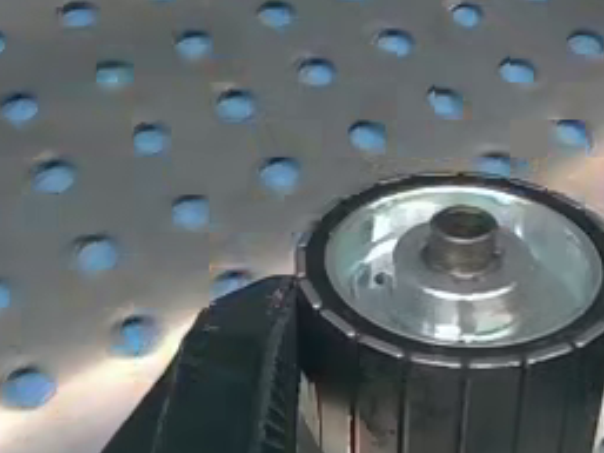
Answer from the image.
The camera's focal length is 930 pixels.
**Say the depth of the metal roller near (459, 313). I need it in metres.**
Approximately 0.096 metres

**What's the range from the camera to the surface at (156, 402)? I need it in metres.**
Approximately 0.074 metres

**distance from the surface at (156, 402) to the metal roller near (459, 313)? I need it in metres.**
Approximately 0.036 metres

**Which is farther from the spot the photo was taken from, the surface at (102, 226) or the surface at (215, 393)?**
The surface at (102, 226)

**Need depth of the surface at (565, 379) from the camera. I need it in metres.**
Approximately 0.090 metres

**Of the two, the surface at (504, 318) and the surface at (99, 85), which is closest to the camera?**
The surface at (504, 318)

**what's the real distance the surface at (504, 318) to the surface at (215, 393)
I need it in metres.**
Approximately 0.035 metres

**How far is the surface at (565, 379) from the surface at (102, 226)? I need it in metres.**
Approximately 0.083 metres

